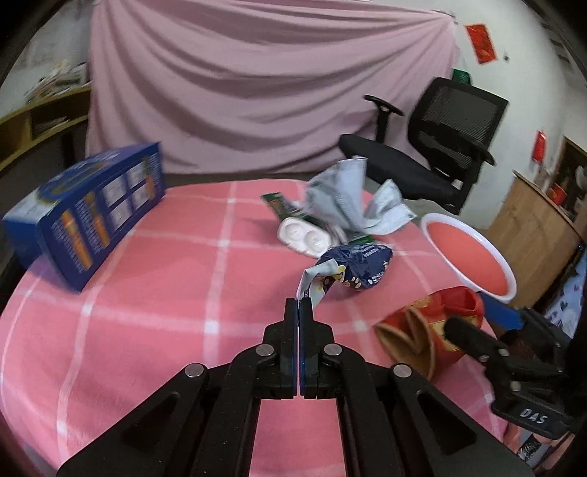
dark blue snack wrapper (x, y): (x=357, y=269)
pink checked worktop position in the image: (x=147, y=323)
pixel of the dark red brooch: no dark red brooch in view
